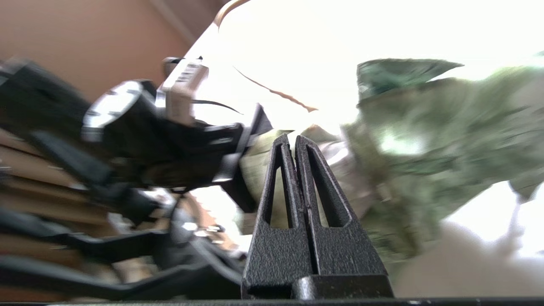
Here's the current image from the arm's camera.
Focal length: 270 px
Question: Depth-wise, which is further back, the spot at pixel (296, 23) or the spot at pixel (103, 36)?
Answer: spot at pixel (103, 36)

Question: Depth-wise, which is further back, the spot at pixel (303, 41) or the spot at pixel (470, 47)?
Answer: spot at pixel (303, 41)

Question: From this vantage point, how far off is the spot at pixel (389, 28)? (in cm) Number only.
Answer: 66

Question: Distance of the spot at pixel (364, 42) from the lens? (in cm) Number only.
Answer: 67

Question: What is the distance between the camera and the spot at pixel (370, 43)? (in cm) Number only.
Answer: 66

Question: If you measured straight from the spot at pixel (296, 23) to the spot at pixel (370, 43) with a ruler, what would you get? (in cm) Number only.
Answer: 23

